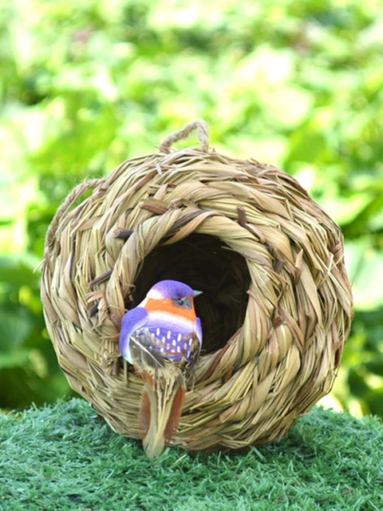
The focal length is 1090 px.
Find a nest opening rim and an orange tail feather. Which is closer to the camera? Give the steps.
Nest opening rim: pixel (203, 277), depth ~ 68.0 cm
Orange tail feather: pixel (161, 411), depth ~ 53.8 cm
Comparison: 53.8 < 68.0
Closer to the camera: orange tail feather
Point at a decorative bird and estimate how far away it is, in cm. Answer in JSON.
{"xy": [163, 357], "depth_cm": 52.9}
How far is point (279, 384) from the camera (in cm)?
55.4
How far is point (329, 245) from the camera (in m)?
0.587
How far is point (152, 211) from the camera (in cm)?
56.0
